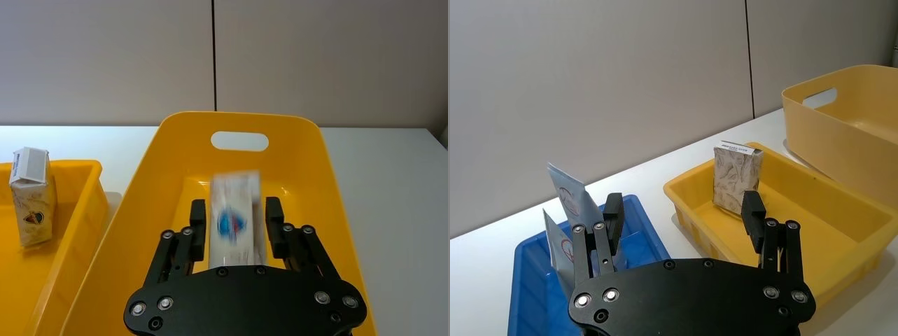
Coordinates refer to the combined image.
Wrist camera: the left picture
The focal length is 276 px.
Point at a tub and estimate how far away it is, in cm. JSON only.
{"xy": [140, 210], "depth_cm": 28.5}
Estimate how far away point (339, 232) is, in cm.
24.9
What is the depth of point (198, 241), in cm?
14.9
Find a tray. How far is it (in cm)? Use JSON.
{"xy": [84, 210], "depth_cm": 30.6}
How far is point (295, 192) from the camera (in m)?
0.411
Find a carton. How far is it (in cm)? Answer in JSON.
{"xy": [33, 196], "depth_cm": 29.5}
